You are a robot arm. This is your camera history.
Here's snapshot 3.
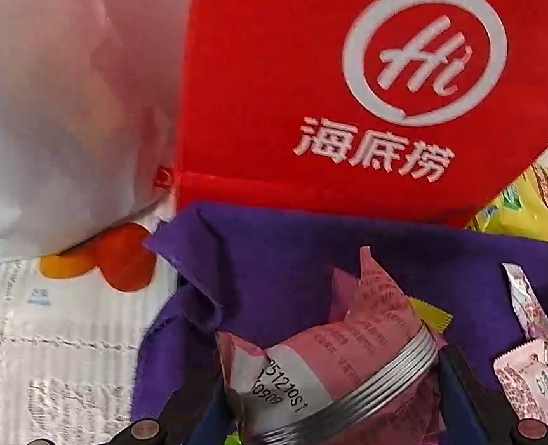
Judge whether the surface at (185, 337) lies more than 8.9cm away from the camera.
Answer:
yes
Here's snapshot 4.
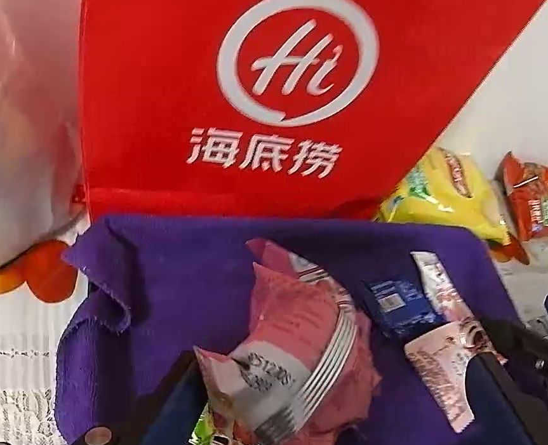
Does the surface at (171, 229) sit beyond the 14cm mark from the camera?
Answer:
yes
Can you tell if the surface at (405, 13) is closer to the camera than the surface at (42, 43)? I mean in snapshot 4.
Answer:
yes
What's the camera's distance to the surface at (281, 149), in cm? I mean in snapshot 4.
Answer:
around 23.8cm
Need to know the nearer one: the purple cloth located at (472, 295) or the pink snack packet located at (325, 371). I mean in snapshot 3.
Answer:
the pink snack packet
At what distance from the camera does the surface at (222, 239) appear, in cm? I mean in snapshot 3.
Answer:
around 24.0cm
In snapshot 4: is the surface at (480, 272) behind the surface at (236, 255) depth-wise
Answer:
yes
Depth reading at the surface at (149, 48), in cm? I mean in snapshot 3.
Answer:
around 24.6cm
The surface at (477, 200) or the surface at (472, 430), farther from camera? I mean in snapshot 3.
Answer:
the surface at (477, 200)
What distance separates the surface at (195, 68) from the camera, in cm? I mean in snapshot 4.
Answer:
around 18.3cm
